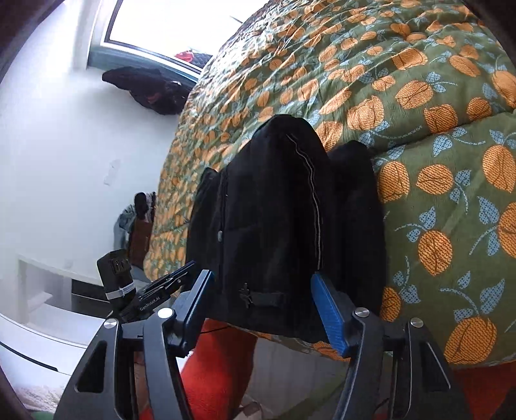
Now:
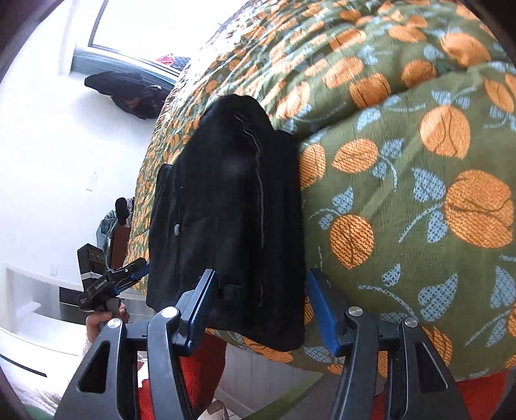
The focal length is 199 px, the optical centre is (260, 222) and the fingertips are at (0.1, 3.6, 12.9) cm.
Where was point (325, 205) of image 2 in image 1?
[412, 220]
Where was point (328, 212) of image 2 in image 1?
[416, 227]
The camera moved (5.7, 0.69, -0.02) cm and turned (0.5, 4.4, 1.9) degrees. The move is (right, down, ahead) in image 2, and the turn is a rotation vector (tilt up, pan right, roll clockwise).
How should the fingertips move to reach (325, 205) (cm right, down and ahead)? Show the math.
Same point in image 1: (412, 220)
Lens distortion: too large to triangulate
Estimated depth ≈ 11.5 cm
Right of the camera = (x - centre x) × depth / focal length = (325 - 260) × 11.5 / 199 = 3.8 cm
Down from the camera = (y - centre y) × depth / focal length = (205 - 222) × 11.5 / 199 = -1.0 cm
Offset = (right, down, depth) - fingertips = (3.8, -1.0, 11.5) - (0.1, 3.6, 12.9) = (3.7, -4.6, -1.4) cm
If I closed now, would that point be between the fingertips? no
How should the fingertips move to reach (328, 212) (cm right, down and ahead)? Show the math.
Same point in image 1: (416, 227)
Lens distortion: too large to triangulate
Estimated depth ≈ 11.3 cm
Right of the camera = (x - centre x) × depth / focal length = (328 - 260) × 11.3 / 199 = 3.9 cm
Down from the camera = (y - centre y) × depth / focal length = (212 - 222) × 11.3 / 199 = -0.6 cm
Offset = (right, down, depth) - fingertips = (3.9, -0.6, 11.3) - (0.1, 3.6, 12.9) = (3.8, -4.2, -1.6) cm
If I closed now, would that point be between the fingertips? no
